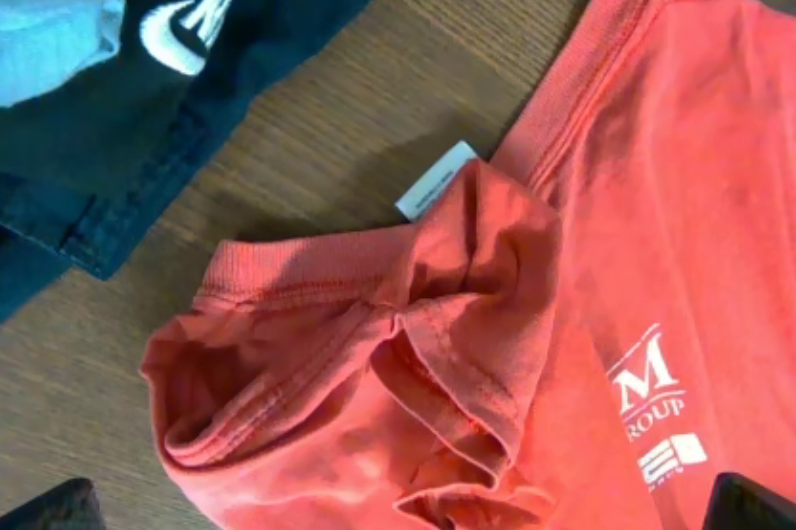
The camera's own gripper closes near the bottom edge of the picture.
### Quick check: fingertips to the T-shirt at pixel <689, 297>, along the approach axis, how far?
0.156 m

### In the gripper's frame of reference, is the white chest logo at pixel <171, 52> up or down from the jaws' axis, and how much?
up: 0.058 m

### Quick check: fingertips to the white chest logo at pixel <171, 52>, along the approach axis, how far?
0.085 m

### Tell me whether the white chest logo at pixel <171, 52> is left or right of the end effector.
left

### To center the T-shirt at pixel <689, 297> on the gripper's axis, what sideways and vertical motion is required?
right: 0.115 m / down: 0.042 m

